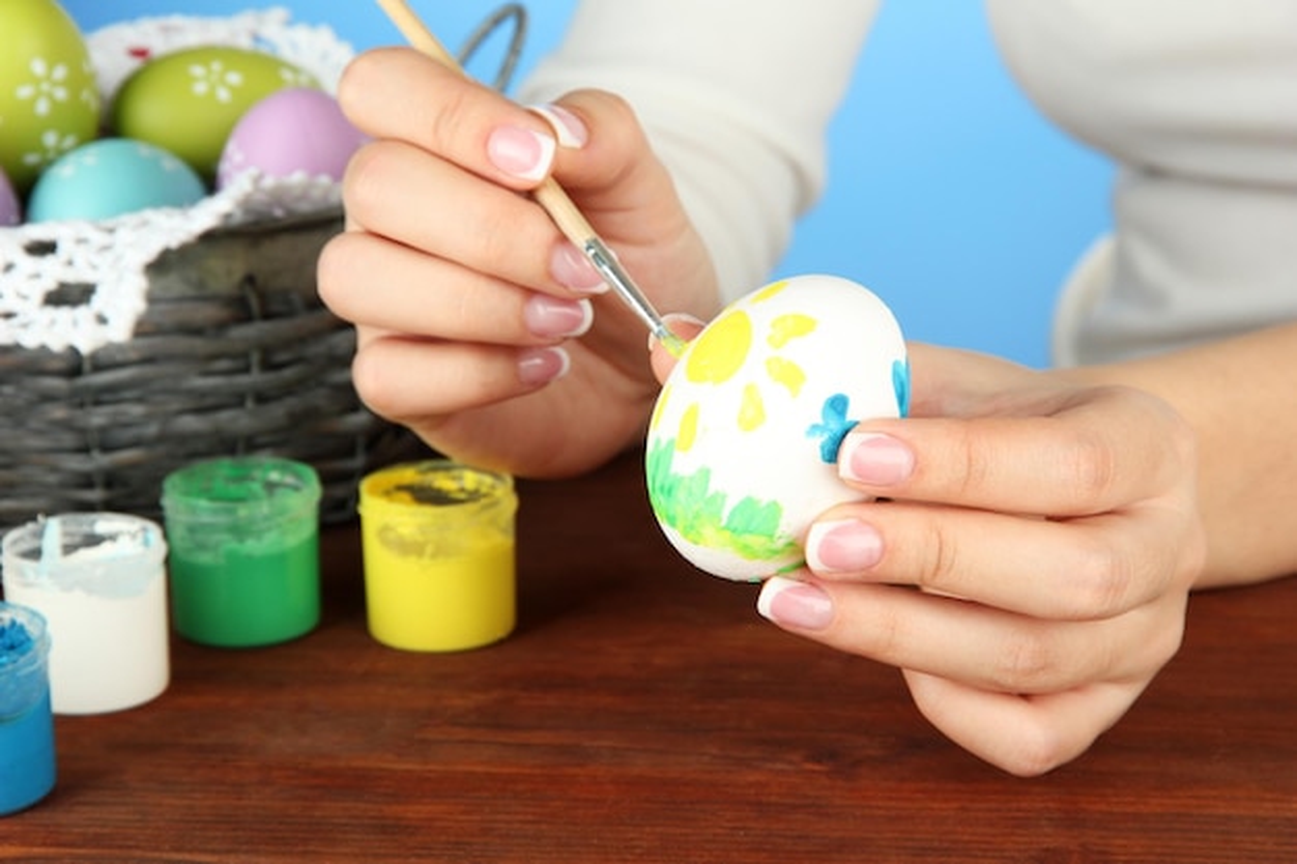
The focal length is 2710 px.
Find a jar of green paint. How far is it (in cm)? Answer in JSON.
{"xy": [243, 550], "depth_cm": 61.4}
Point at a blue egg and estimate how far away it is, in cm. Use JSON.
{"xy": [112, 183], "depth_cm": 68.0}
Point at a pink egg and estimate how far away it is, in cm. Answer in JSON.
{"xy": [291, 137], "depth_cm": 69.8}
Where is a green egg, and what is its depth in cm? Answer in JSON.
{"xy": [199, 100], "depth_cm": 73.6}
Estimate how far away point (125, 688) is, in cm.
58.2
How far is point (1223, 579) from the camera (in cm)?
64.1
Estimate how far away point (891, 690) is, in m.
0.59
